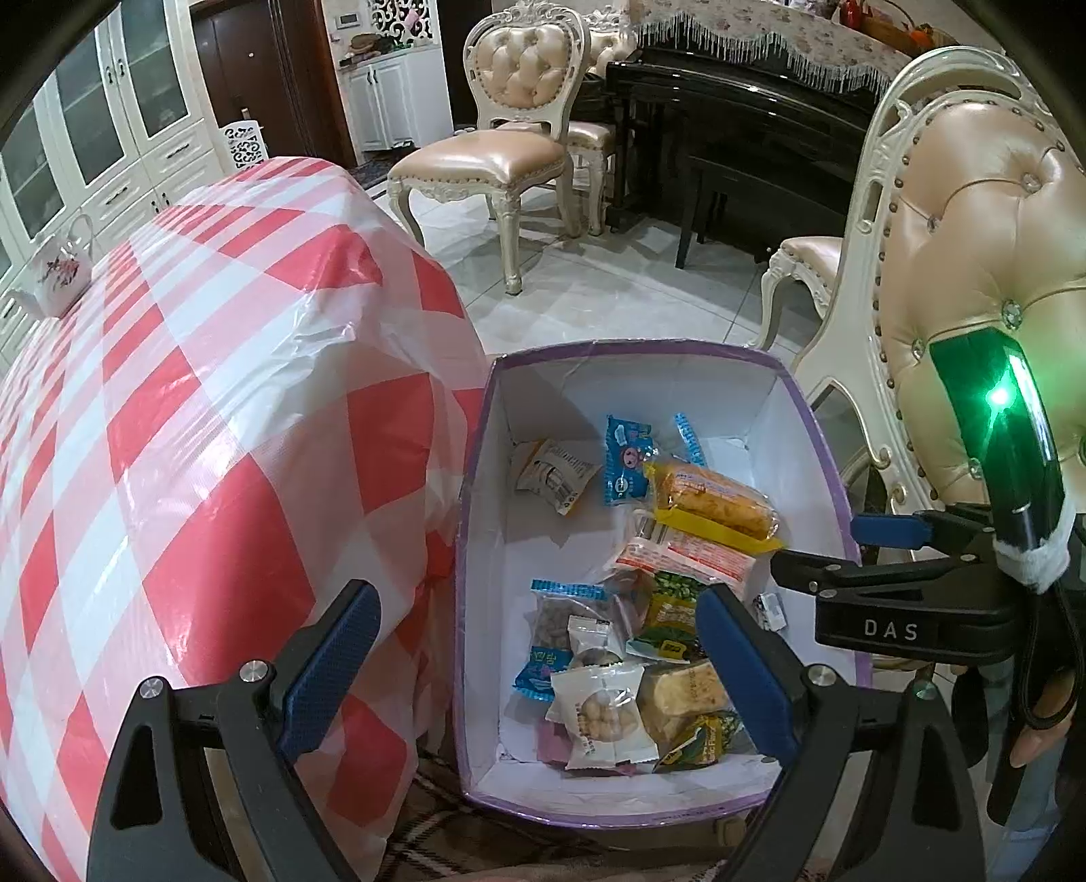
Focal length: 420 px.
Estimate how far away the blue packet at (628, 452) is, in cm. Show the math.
True size ≈ 7.4 cm
Edges: (627, 501), (630, 420)
Apparent size = √((630 - 627)² + (501 - 420)²) = 81 px
Distance from the camera = focal length × true size / apparent size = 420 × 7.4 / 81 = 38.4 cm
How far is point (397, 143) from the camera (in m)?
2.18
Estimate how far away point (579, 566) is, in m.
0.34
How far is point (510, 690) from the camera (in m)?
0.29
